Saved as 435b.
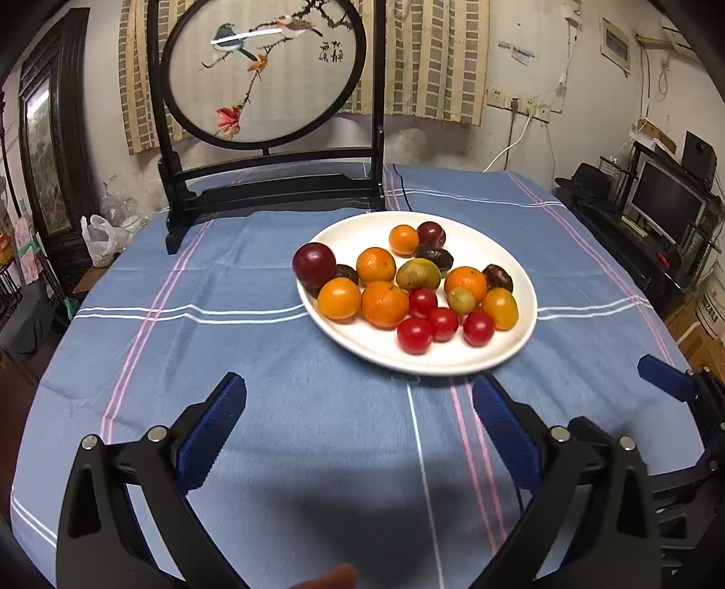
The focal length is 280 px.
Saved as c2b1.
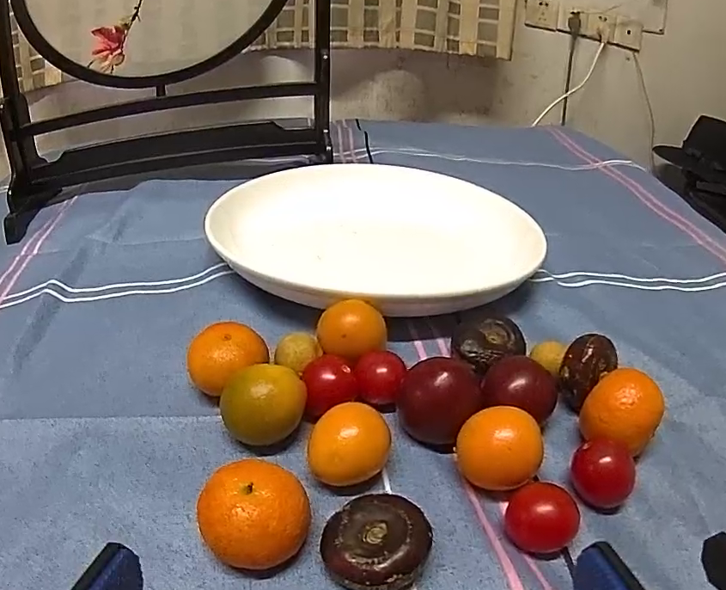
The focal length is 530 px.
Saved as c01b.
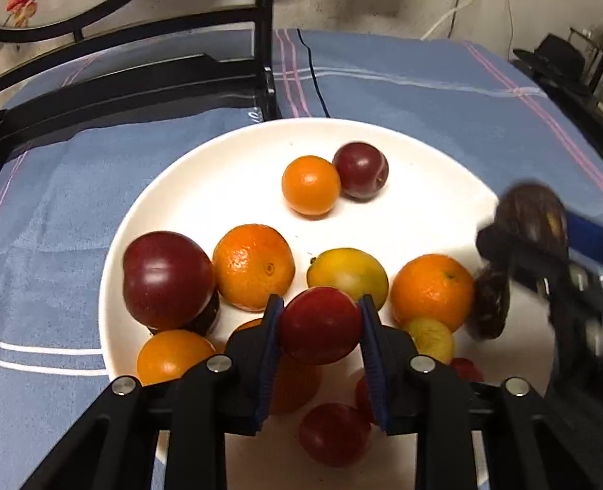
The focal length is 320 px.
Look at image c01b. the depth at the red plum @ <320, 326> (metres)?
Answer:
0.102m.
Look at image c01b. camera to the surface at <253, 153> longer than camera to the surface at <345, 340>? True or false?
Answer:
True.
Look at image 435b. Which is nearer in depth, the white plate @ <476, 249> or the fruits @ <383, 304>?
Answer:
The fruits.
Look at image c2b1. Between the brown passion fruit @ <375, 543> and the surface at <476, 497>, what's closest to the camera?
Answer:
The brown passion fruit @ <375, 543>.
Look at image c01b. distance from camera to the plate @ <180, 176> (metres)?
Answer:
0.190m.
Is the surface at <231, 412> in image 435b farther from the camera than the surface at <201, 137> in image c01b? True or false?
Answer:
False.
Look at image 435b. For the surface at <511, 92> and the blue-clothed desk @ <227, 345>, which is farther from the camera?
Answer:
The surface at <511, 92>.
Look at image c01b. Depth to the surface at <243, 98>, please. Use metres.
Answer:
0.297m.
